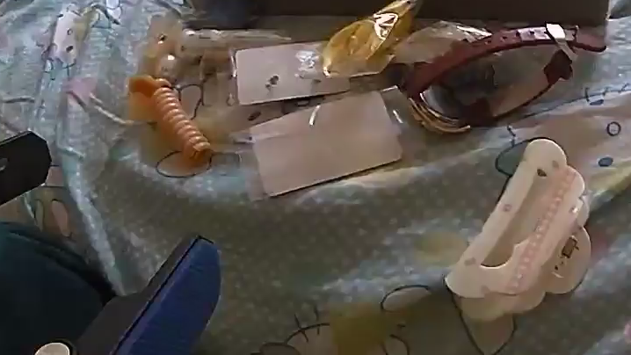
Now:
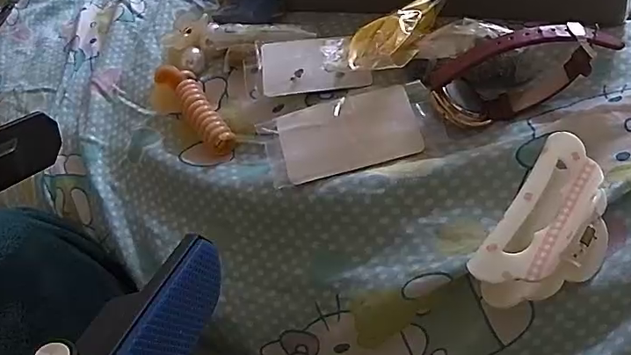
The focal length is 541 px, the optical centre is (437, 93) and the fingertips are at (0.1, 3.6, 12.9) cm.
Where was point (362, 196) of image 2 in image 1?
[339, 207]
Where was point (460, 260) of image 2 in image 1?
[439, 272]
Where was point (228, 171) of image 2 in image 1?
[204, 182]
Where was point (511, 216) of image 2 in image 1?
[489, 228]
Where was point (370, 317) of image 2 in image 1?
[349, 330]
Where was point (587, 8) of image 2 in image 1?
[568, 8]
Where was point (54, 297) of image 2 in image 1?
[29, 316]
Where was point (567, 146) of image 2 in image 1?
[546, 154]
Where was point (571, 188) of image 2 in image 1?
[551, 198]
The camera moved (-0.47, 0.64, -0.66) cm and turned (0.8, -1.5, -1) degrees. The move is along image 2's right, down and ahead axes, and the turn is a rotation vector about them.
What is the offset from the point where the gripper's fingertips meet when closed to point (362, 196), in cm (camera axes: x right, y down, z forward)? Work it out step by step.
Same point in image 1: (339, 207)
Lens distortion: small
Without the rotation = (339, 207) rotated by (-0.8, 1.5, 1) degrees = (351, 213)
Shift in y = 213 − 196 = 17 px
Pixels from centre = 213 − 93 = 120 px
Depth = (focal length × move down − pixels from centre × move ahead) ÷ shift = (541 × 0.64 − 120 × (-0.66)) ÷ 17 = (346.24 − (-79.2)) ÷ 17 = 425.44 ÷ 17 = 25.0 cm
Right of the camera = (x − centre x) × depth ÷ focal length = (362 − 437) × 25.0 ÷ 541 = -3.5 cm
Down from the camera = (y − centre y) × depth ÷ focal length = (196 − 93) × 25.0 ÷ 541 = 4.8 cm
Offset = (right, down, depth) − fingertips = (-3.5, 4.8, 25.0) − (0.1, 3.6, 12.9) = (-3.6, 1.2, 12.1) cm
Is that point where the fingertips would close? no
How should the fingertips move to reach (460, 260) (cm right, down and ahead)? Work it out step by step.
Same point in image 1: (439, 272)
Lens distortion: small
Without the rotation = (439, 272) rotated by (-0.8, 1.5, 1) degrees = (450, 281)
Shift in y = 281 − 260 = 21 px
Pixels from centre = 281 − 93 = 188 px
Depth = (focal length × move down − pixels from centre × move ahead) ÷ shift = (541 × 0.64 − 188 × (-0.66)) ÷ 21 = (346.24 − (-124.08)) ÷ 21 = 470.32 ÷ 21 = 22.4 cm
Right of the camera ≈ 1.0 cm
Down from the camera ≈ 7.2 cm
Offset = (right, down, depth) − fingertips = (1.0, 7.2, 22.4) − (0.1, 3.6, 12.9) = (0.9, 3.6, 9.5) cm
Is that point where the fingertips would close? no
